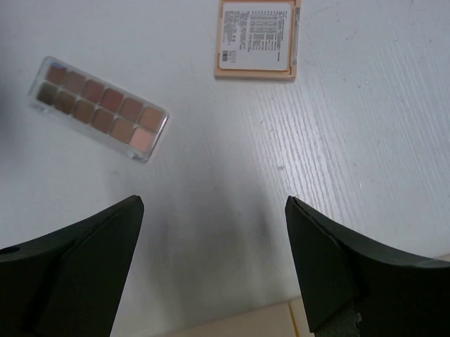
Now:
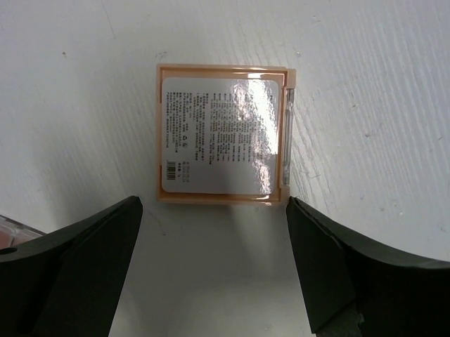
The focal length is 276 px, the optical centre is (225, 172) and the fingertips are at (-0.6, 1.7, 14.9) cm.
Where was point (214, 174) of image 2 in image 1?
[250, 57]
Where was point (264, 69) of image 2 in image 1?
out of view
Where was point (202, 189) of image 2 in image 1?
[242, 67]
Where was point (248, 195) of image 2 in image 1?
[271, 70]
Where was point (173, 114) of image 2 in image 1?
[228, 23]
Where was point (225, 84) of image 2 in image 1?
[259, 5]
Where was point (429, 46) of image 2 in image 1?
out of view
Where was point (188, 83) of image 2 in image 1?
[238, 5]
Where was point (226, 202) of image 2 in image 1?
[257, 74]
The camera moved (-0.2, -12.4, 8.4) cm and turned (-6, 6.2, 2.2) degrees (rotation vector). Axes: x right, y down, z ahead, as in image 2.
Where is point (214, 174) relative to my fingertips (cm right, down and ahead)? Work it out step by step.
Match in image 1: (250, 57)
Lens distortion: small
Without the rotation = (250, 57) rotated by (6, -6.2, -2.2) degrees = (215, 21)
Shift in y = 21 − 174 = -153 px
Pixels from centre = 21 − 172 = -151 px
Depth = (focal length × move down − pixels from centre × move ahead) / shift = (276 × (-12.4) − (-151) × 8.4) / (-153) = (-3422.4 − (-1268.4)) / (-153) = -2154 / (-153) = 14.1 cm
Right of the camera = (x − centre x) × depth / focal length = (214 − 225) × 14.1 / 276 = -0.6 cm
Down from the camera = (y − centre y) × depth / focal length = (174 − 172) × 14.1 / 276 = 0.1 cm
From the fingertips = (right, down, depth) − fingertips = (-0.6, 0.1, 14.1) − (-0.6, 1.7, 14.9) = (0.0, -1.6, -0.8) cm
Between the fingers? maybe
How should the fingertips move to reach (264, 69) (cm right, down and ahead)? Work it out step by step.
Match in image 1: out of view, so can't triangulate
Depth ≈ 13.9 cm
Right of the camera = (x − centre x) × depth / focal length = (264 − 225) × 13.9 / 276 = 2.0 cm
Down from the camera = (y − centre y) × depth / focal length = (69 − 172) × 13.9 / 276 = -5.2 cm
From the fingertips = (right, down, depth) − fingertips = (2.0, -5.2, 13.9) − (-0.6, 1.7, 14.9) = (2.6, -6.9, -1.0) cm
Between the fingers? no
